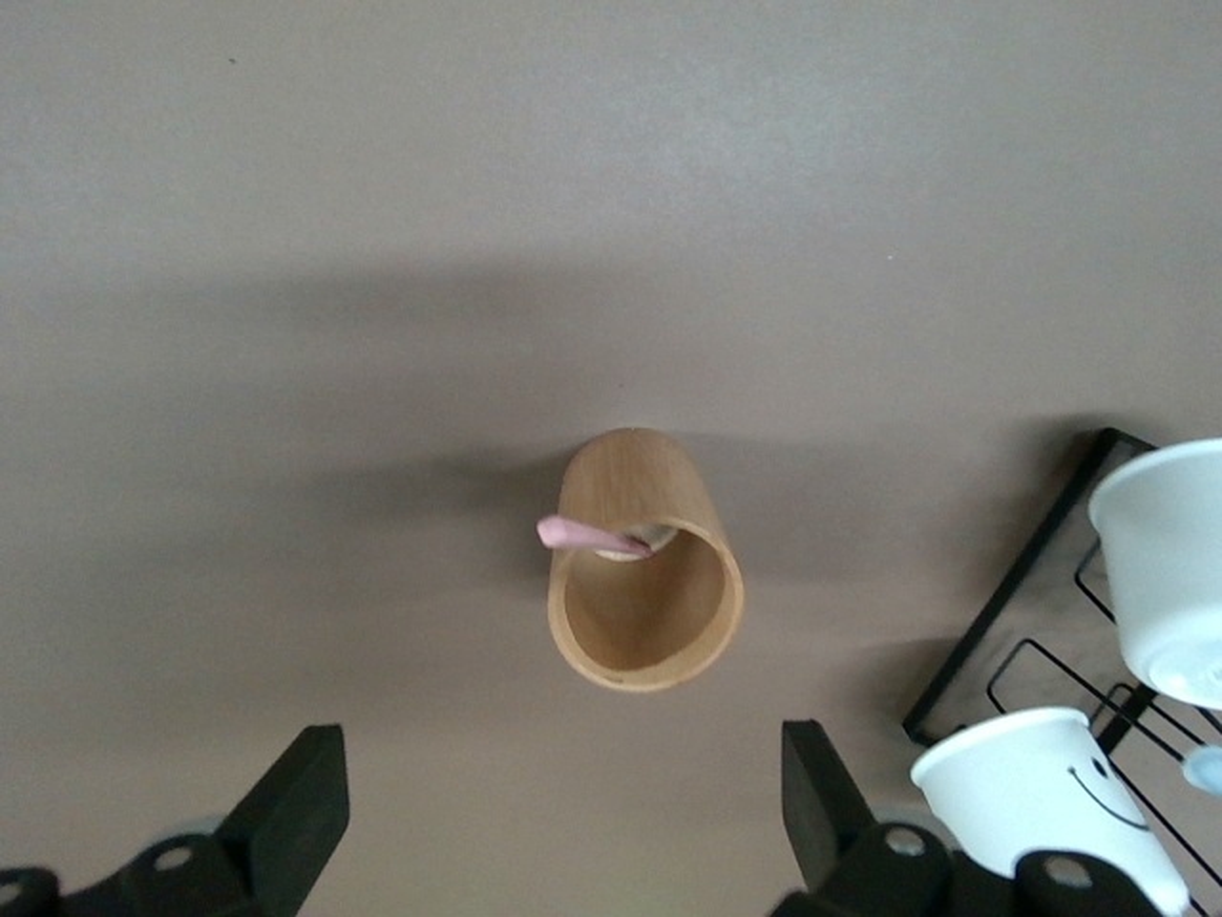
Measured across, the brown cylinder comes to 8.0 cm.
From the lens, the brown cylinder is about 38.7 cm away.
